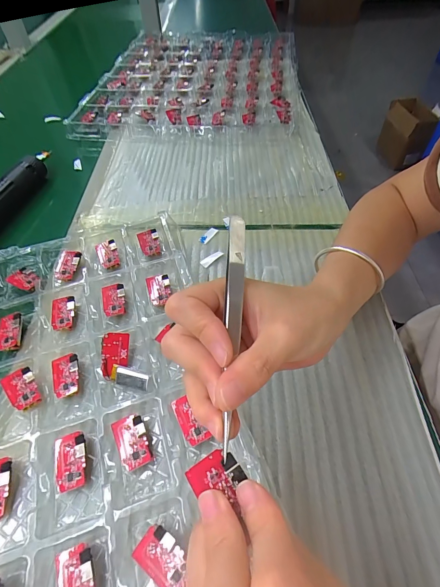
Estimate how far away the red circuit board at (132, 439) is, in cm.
22.8
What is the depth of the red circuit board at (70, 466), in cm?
22.0
